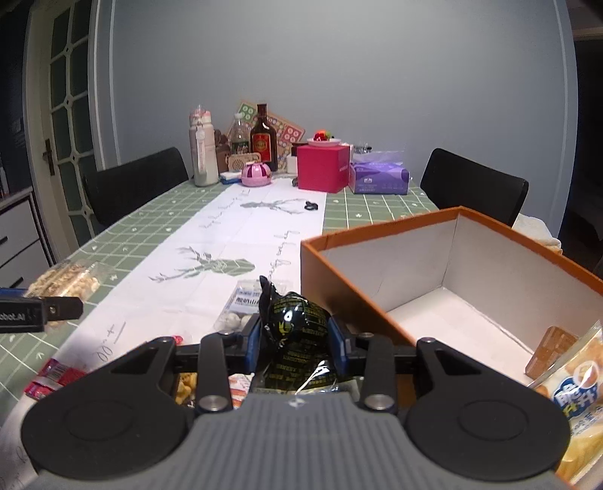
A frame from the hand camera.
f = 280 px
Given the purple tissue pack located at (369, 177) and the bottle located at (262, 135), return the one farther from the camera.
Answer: The bottle
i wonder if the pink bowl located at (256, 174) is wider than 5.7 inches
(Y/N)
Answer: N
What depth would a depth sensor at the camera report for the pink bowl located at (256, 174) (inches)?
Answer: 30.8 inches
